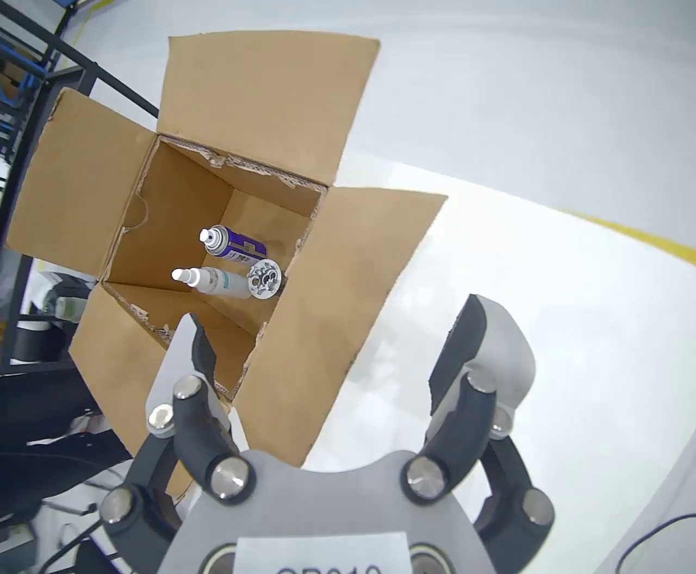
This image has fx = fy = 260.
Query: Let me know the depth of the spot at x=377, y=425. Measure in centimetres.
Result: 35.2
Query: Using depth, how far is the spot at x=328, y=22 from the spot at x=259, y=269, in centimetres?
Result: 164.5
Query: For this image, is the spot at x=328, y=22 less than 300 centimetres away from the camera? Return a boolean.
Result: True
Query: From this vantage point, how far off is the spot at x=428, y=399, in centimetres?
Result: 32.9
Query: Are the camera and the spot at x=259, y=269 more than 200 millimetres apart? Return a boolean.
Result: True
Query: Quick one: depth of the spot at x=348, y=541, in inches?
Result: 1.8
